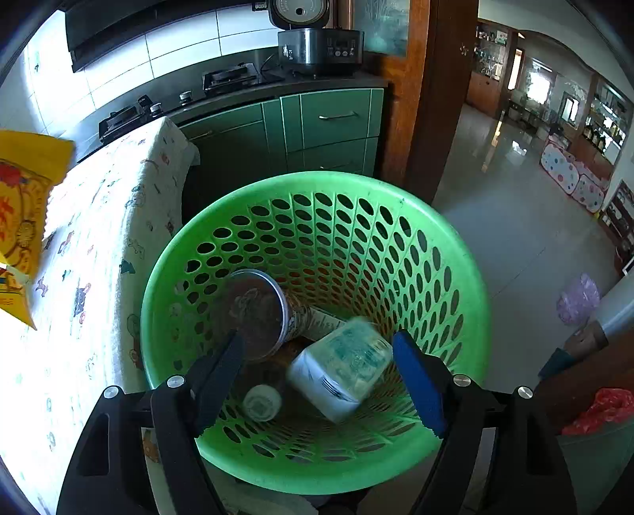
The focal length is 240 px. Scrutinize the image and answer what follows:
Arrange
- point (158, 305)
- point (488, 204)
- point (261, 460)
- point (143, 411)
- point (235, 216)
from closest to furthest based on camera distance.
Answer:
point (143, 411), point (261, 460), point (158, 305), point (235, 216), point (488, 204)

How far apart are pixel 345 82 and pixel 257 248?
2.295 feet

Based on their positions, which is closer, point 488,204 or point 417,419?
point 417,419

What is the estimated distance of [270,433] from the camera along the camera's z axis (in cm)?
16.2

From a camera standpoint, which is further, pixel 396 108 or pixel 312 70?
pixel 396 108

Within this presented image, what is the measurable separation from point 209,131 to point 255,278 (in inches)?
23.15

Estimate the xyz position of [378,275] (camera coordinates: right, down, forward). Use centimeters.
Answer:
(7.8, 0.8, 30.0)

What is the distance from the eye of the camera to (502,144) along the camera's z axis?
2189 millimetres

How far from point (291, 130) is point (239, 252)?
2.005ft

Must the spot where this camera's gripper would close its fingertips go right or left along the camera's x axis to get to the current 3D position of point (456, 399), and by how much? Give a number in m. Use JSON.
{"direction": "right", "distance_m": 0.045}

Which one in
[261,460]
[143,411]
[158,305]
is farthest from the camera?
[158,305]

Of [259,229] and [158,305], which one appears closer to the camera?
[158,305]

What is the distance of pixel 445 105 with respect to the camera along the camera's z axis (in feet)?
2.20

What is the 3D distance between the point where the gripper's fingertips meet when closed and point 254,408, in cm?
10.6

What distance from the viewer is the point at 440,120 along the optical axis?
2.367 feet

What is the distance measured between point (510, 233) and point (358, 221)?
1607 mm

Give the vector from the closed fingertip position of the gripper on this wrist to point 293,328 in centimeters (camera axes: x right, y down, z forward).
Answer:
(-2.5, 2.4, 11.6)

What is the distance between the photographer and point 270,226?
26.7 centimetres

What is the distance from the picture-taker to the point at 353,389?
0.19 m

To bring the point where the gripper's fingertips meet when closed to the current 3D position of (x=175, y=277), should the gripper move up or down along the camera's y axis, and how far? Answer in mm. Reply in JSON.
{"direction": "up", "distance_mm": 29}

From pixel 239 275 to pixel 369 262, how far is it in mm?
154

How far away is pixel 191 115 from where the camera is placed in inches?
20.58

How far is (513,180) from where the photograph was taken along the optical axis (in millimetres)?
1654

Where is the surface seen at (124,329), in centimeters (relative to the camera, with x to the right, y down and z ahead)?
(-13.7, 4.2, 13.1)

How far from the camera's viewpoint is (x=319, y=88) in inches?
24.11

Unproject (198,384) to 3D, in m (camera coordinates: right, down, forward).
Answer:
(-0.040, 0.039, 0.070)

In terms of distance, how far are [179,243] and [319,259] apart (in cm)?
18.2
